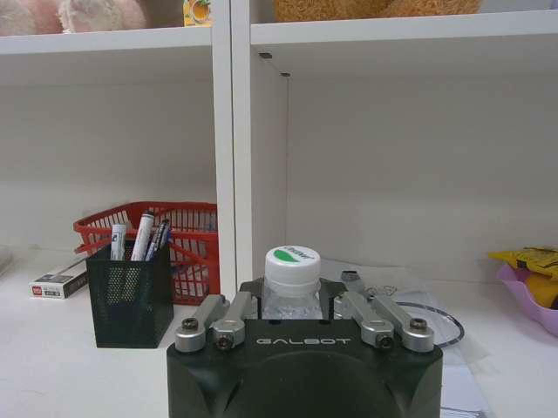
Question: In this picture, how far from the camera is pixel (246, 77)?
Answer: Roughly 0.329 metres from the viewpoint.

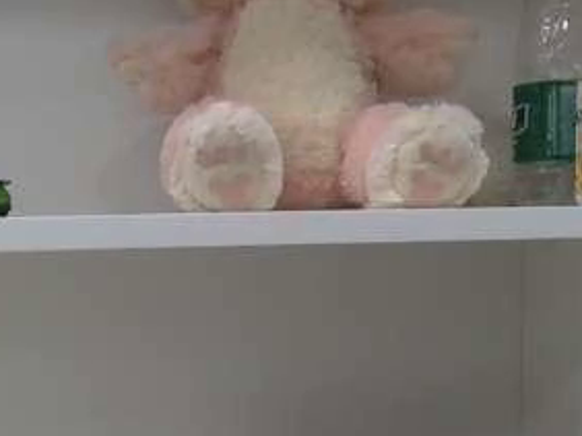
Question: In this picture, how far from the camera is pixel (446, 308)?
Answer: Roughly 0.713 metres from the viewpoint.

